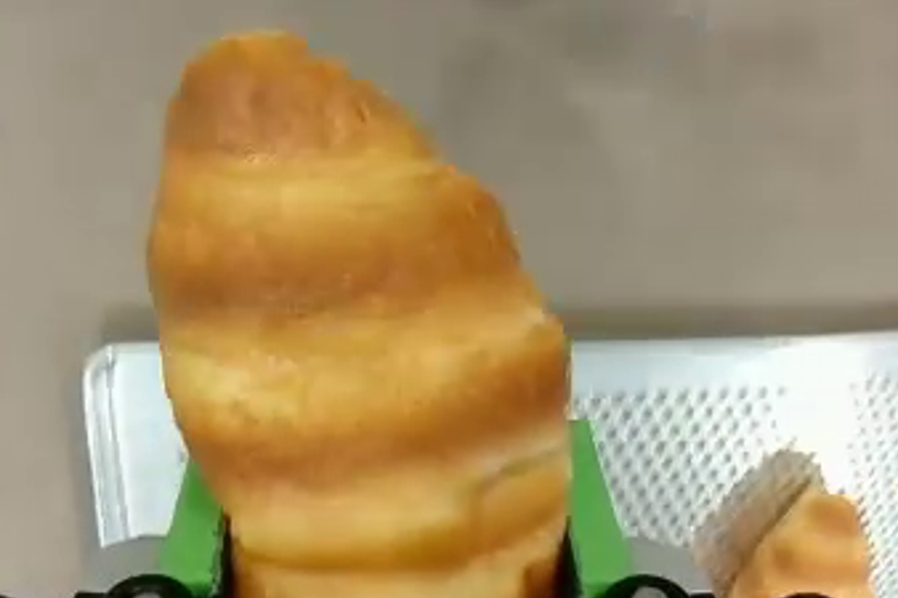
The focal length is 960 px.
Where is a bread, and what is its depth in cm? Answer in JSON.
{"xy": [367, 357], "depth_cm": 10.4}
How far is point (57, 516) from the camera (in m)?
0.321
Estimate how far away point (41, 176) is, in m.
0.278
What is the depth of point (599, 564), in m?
0.108
